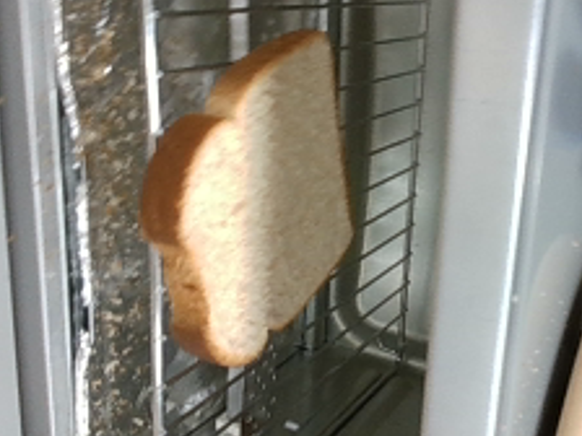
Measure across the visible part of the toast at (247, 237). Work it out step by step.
Actual span ≈ 10.7 cm
Endpoints: (228, 69), (261, 353)
Span in pixels = sqrt((261 - 228)^2 + (353 - 69)^2) = 286 px
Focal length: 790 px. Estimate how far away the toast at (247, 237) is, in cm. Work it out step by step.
Depth = focal length * actual span / span in pixels = 790 * 10.7 / 286 = 29.6 cm
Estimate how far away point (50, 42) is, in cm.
26.2
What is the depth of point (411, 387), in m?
0.462
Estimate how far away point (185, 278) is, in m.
0.259
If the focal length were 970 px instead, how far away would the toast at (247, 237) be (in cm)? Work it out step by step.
Depth = focal length * actual span / span in pixels = 970 * 10.7 / 286 = 36.3 cm
